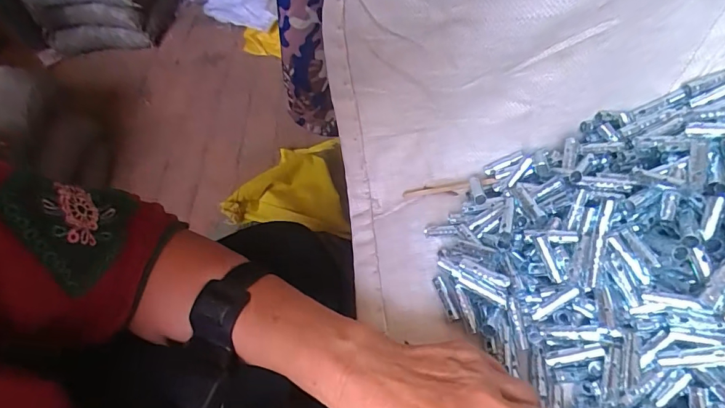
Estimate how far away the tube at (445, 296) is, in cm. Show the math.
Edges: (434, 277), (456, 320)
True size ≈ 3.9 cm
Apparent size = √((456 - 434)² + (320 - 277)²) = 48 px
Focal length ≈ 420 px
Distance = focal length × true size / apparent size = 420 × 3.9 / 48 = 34.1 cm
